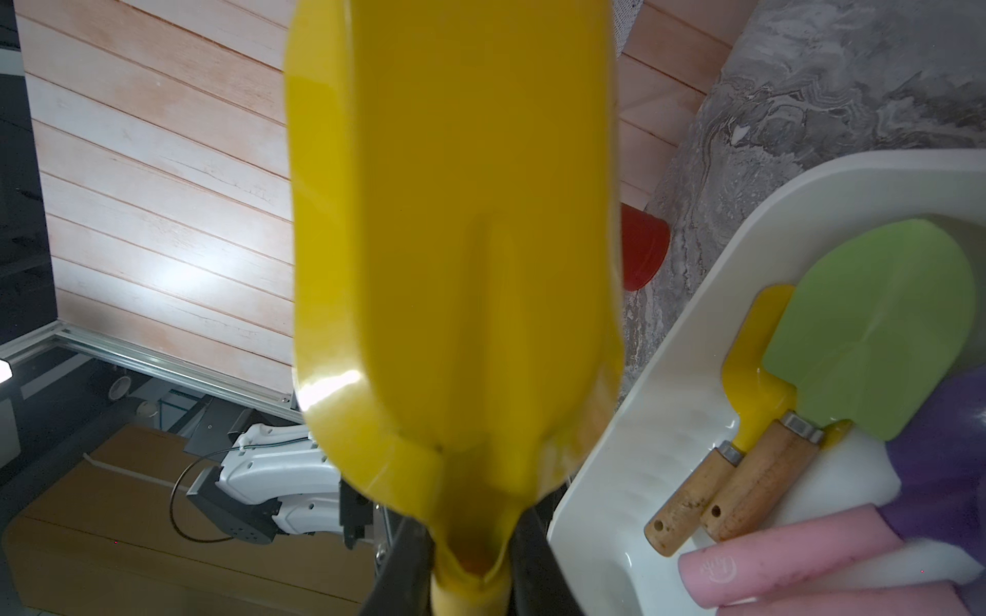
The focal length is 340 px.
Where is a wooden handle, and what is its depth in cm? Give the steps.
Pixel: (672, 524)
Opposite edges: (653, 547), (729, 461)
Size in the image = √((729 − 653)² + (547 − 461)²) = 115 px
True size ≈ 7.5 cm
Depth = focal length × true size / size in the image = 340 × 7.5 / 115 = 22.2 cm
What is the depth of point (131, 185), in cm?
56.7
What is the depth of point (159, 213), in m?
0.584
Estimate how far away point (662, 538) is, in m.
0.233
